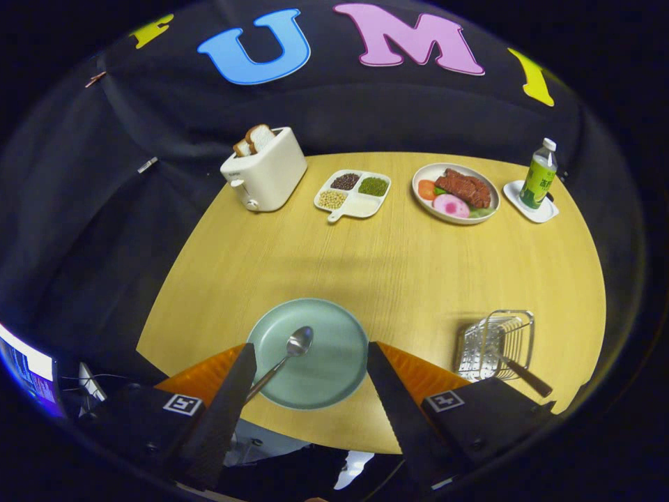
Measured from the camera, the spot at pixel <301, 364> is 31.0 centimetres away.
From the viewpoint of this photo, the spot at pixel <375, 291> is 37.1 centimetres away.
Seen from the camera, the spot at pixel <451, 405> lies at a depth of 5.9 centimetres.
